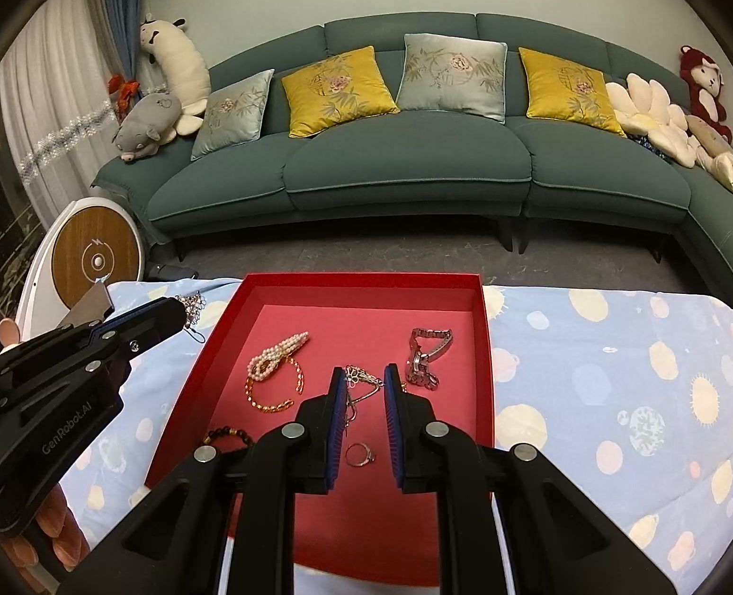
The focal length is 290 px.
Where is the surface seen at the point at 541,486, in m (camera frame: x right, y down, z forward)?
(0.043, 0.047, 0.051)

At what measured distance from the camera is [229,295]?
0.356 metres

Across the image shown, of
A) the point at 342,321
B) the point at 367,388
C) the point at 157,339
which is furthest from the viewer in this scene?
the point at 342,321

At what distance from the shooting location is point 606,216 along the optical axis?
24.75 inches

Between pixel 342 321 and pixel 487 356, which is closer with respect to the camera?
pixel 487 356

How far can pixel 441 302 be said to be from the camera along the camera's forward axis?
27.5cm

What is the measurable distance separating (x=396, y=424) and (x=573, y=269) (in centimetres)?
98.7

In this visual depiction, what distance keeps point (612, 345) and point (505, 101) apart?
1016 millimetres

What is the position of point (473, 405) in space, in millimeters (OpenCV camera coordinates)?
(86, 86, 210)

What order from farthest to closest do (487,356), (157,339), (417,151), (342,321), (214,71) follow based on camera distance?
(214,71), (417,151), (342,321), (487,356), (157,339)

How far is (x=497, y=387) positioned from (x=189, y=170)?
1276 mm

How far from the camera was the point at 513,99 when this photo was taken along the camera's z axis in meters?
0.831

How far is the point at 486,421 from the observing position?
0.170m

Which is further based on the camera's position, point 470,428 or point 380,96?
point 380,96

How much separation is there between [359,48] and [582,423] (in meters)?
1.449

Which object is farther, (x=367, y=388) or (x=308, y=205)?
(x=308, y=205)

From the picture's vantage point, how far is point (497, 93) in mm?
788

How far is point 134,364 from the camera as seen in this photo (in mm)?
292

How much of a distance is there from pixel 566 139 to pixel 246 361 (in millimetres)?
968

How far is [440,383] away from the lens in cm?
23.1

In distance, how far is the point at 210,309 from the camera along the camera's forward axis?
0.342 m

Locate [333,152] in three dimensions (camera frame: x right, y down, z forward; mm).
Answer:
(-95, -415, 760)

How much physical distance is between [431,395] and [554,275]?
0.800 meters
